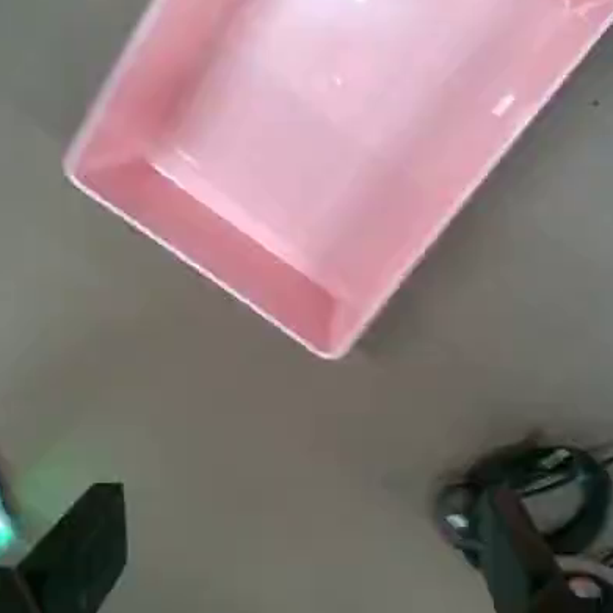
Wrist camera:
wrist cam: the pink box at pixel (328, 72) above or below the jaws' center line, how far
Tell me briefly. 18.6 centimeters up relative to the gripper axis.
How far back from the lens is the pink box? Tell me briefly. Its depth is about 48.2 centimeters.
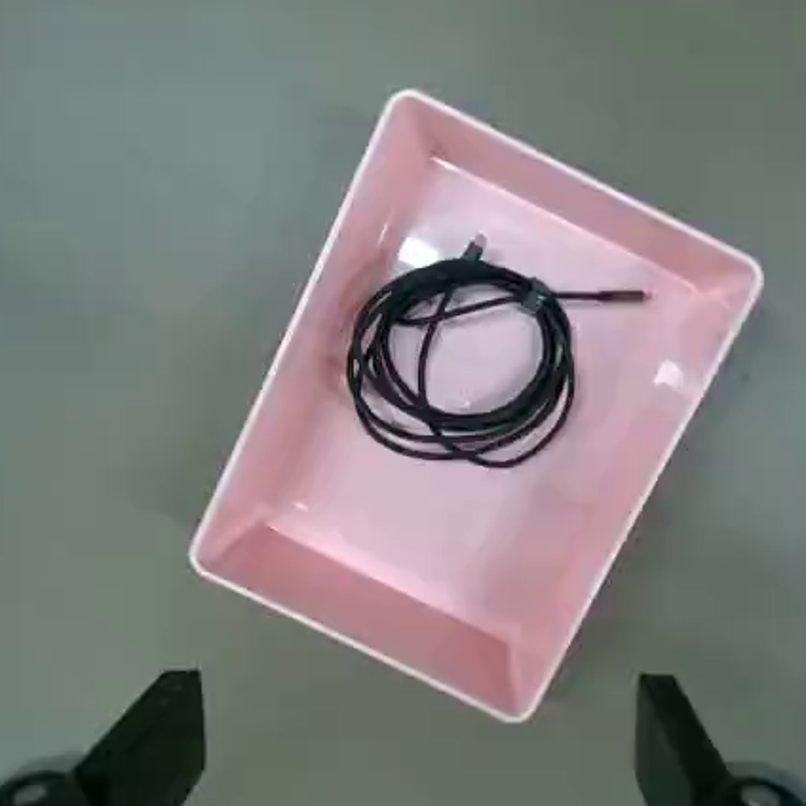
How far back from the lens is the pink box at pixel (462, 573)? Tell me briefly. Its depth is about 56.6 centimeters.
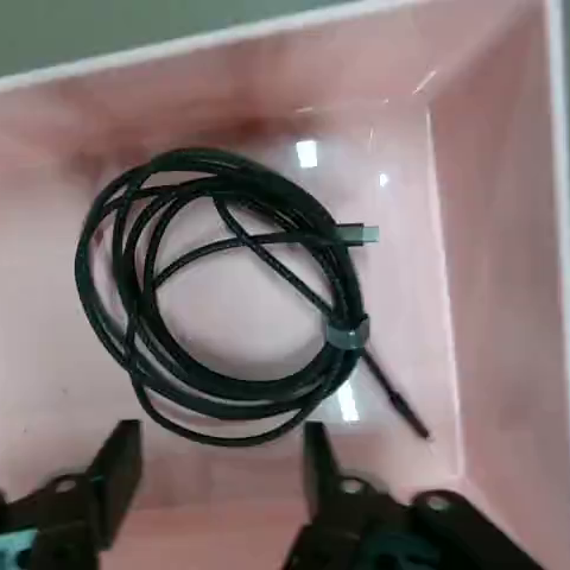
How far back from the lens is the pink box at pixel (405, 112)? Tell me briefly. Its depth is about 23.8 centimeters.
